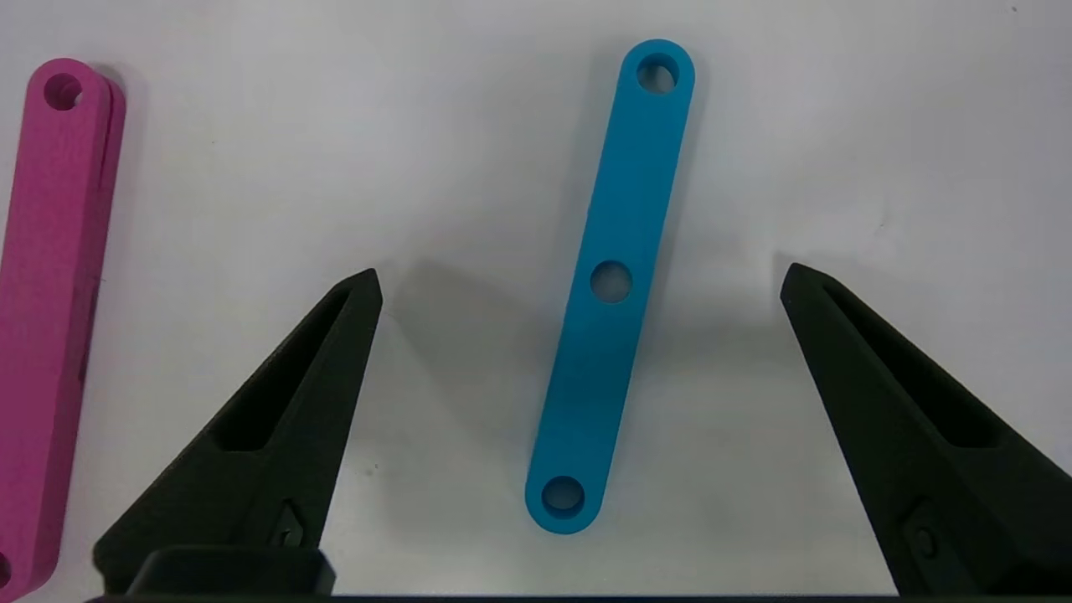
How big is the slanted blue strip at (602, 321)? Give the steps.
Actual size ≈ 11.8 cm
Endpoints: (554, 532), (667, 41)
Apparent size = √((667 − 554)² + (532 − 41)²) = 504 px
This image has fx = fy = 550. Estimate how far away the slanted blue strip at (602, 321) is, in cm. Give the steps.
Depth = focal length × actual size ÷ apparent size = 550 × 11.8 ÷ 504 = 12.9 cm
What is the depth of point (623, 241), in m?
0.126
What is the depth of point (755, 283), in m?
0.134
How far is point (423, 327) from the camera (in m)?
0.134
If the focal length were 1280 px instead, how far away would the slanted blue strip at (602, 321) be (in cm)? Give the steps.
Depth = focal length × actual size ÷ apparent size = 1280 × 11.8 ÷ 504 = 30.0 cm
